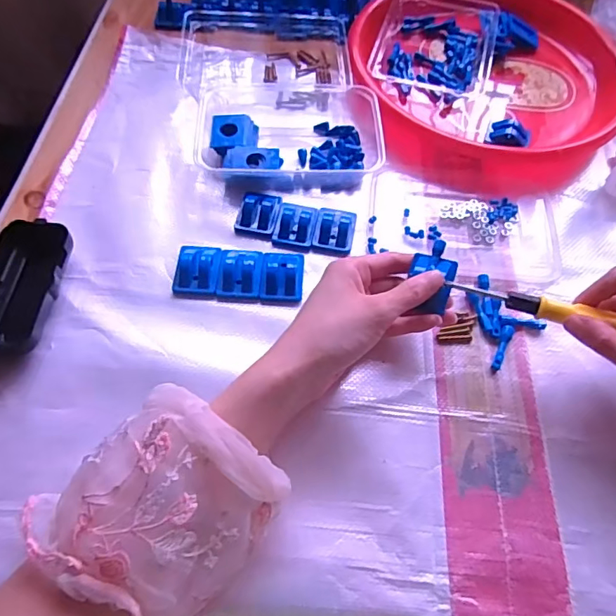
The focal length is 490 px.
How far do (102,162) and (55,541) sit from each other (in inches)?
13.00

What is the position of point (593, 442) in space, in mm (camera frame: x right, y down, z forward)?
(206, 97, 347)

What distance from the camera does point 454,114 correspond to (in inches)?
20.45

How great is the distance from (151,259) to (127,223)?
0.152ft

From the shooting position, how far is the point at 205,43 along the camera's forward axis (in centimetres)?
55.5

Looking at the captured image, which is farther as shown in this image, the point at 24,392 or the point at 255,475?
the point at 24,392

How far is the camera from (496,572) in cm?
30.6

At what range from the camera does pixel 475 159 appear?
0.47 metres

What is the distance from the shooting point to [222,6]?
1.918ft

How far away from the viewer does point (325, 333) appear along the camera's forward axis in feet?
1.02

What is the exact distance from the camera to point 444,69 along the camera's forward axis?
53.4cm

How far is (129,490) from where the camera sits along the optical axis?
257 mm

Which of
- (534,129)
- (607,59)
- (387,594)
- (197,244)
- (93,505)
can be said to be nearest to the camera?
(93,505)

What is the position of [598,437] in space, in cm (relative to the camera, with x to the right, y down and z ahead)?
(21.1, 9.4, 34.8)

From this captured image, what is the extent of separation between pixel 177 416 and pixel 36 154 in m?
0.34

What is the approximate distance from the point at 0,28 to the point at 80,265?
2.373 ft

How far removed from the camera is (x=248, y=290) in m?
0.40

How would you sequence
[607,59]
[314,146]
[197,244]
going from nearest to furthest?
1. [197,244]
2. [314,146]
3. [607,59]

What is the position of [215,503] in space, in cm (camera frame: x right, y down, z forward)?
(-4.8, 10.3, 26.9)

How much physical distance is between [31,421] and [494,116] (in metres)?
0.57

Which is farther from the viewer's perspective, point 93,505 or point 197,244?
point 197,244

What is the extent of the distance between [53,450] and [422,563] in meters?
0.25
